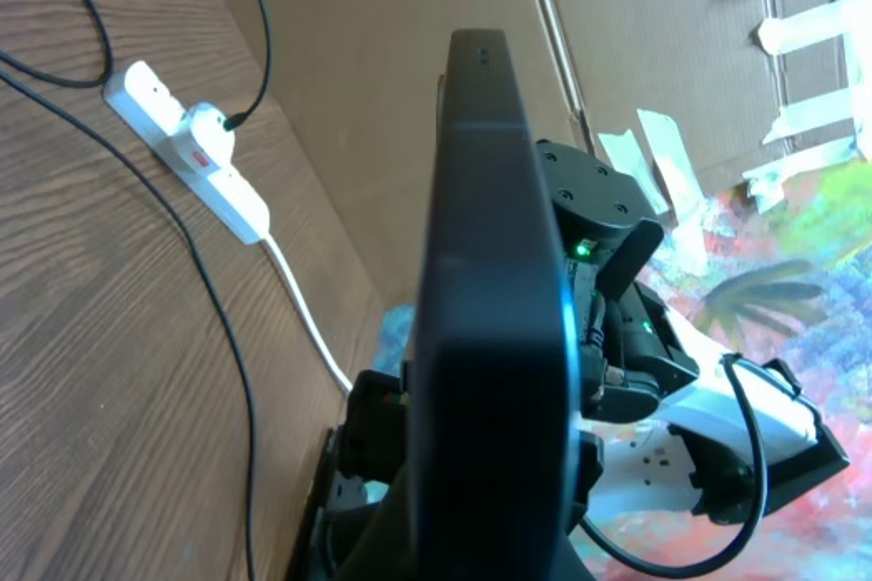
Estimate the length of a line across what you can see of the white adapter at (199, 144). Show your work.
Real size ≈ 19.8 cm
Opposite edges: (127, 69), (268, 215)
Size in the image = sqrt((268 - 127)^2 + (215 - 69)^2) = 203 px
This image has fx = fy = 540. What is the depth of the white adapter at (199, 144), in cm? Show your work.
Distance from the camera = focal length * real size / size in the image = 540 * 19.8 / 203 = 52.7 cm
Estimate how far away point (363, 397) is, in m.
0.205
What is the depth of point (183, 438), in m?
0.415
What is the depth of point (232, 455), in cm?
46.1
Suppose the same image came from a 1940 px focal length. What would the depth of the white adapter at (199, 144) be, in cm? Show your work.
Distance from the camera = focal length * real size / size in the image = 1940 * 19.8 / 203 = 189.2 cm
